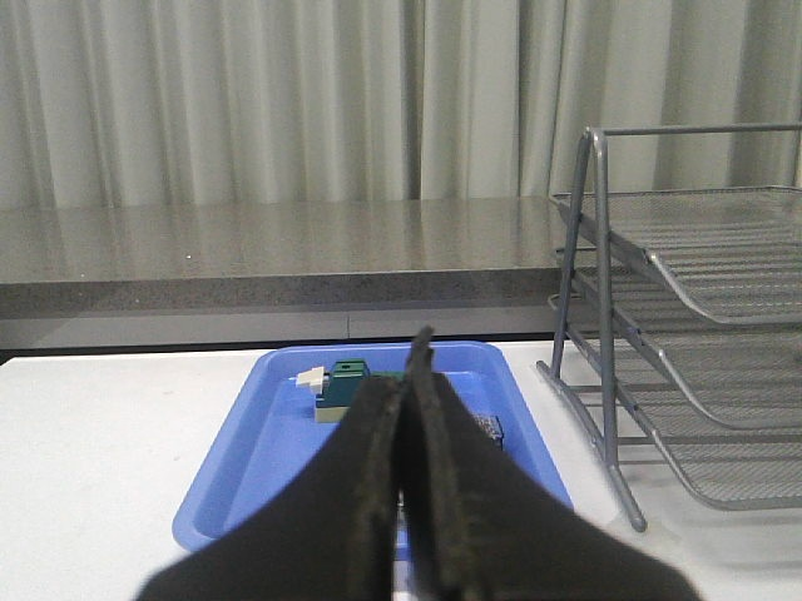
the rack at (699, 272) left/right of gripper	Right.
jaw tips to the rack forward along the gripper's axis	35.1cm.
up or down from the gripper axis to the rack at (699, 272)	Down.
